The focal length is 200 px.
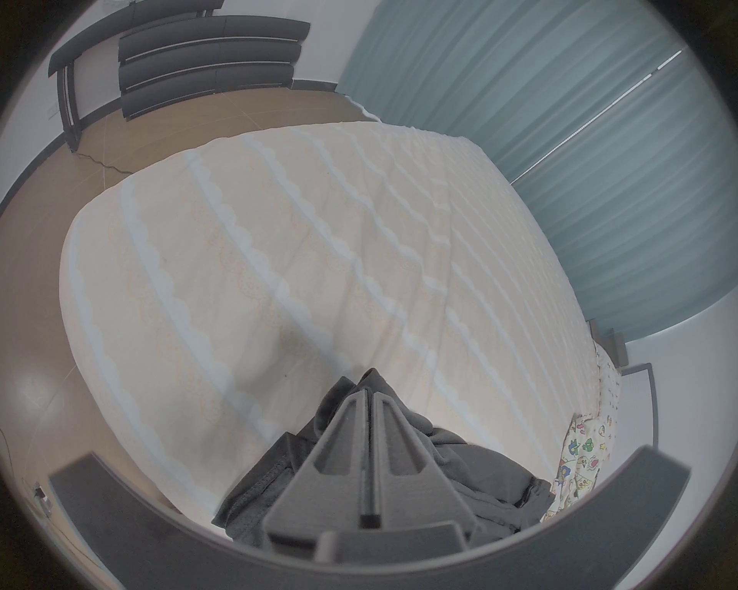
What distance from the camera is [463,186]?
0.434 meters

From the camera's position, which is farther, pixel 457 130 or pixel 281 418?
pixel 457 130

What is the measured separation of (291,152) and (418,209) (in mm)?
194

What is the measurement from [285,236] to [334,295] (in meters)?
0.072

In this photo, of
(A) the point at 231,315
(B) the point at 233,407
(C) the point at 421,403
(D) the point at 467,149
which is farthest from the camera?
(D) the point at 467,149

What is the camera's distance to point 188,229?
0.127 meters

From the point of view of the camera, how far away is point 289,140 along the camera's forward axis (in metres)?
0.211

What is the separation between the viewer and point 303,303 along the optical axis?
0.526 ft

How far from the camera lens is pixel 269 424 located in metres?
0.116

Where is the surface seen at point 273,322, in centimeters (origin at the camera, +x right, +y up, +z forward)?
(-7.2, -2.1, 14.4)

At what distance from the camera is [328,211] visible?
0.206 meters

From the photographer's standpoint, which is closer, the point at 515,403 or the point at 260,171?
the point at 260,171

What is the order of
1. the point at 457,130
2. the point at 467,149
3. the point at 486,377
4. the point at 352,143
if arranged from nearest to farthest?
the point at 486,377, the point at 352,143, the point at 467,149, the point at 457,130

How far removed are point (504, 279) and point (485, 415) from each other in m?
0.261

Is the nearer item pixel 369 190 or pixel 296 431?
pixel 296 431

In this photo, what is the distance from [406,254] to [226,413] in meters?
0.233

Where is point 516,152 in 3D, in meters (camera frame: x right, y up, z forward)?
(0.952, 0.911, 0.910)

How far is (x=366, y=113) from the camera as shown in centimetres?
135.4

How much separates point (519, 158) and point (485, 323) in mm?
1382

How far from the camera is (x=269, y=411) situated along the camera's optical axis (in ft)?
0.394

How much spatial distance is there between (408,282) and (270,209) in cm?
16.3

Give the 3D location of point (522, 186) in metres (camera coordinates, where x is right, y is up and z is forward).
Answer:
(1.024, 0.720, 1.008)

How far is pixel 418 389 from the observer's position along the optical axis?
179 millimetres
